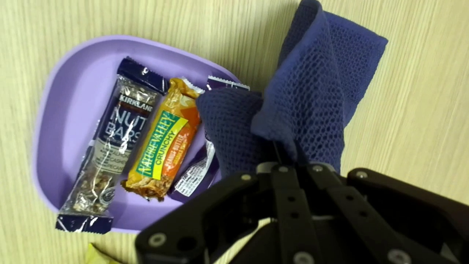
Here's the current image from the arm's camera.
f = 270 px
From the image, estimate how long the orange-gold packet at (x=163, y=147) really is. Reply in plain English. -> Probably 118mm.
Looking at the picture, what's the actual width of the orange-gold packet at (x=163, y=147)? Reply in plain English. -> Roughly 40mm.
how far is it the purple dish at (x=82, y=78) to the cloth at (x=331, y=83)
Reply in plain English. -> It comes to 208mm.
The cloth at (x=331, y=83) and the orange-gold packet at (x=163, y=147): which one is nearer to the camera? Reply in plain English. -> Going with the cloth.
